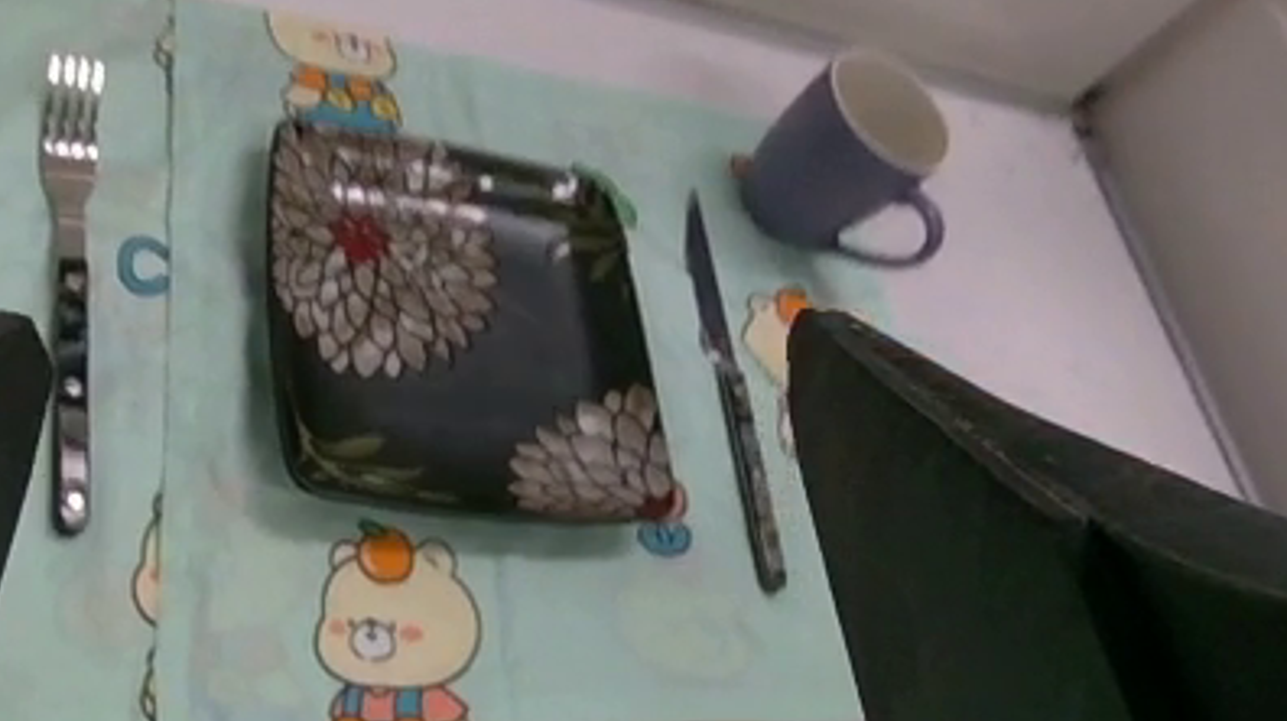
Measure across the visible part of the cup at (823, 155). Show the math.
Real span ~ 10.2 cm
Endpoints: (752, 153), (941, 160)
Apparent span = sqrt((941 - 752)**2 + (160 - 153)**2) = 189 px
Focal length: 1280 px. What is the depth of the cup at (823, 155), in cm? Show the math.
Depth = focal length * real span / apparent span = 1280 * 10.2 / 189 = 69.1 cm
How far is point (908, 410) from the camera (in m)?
0.112
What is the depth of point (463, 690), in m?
0.510
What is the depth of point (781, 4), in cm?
89.5
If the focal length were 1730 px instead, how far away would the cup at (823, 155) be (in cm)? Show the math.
Depth = focal length * real span / apparent span = 1730 * 10.2 / 189 = 93.4 cm
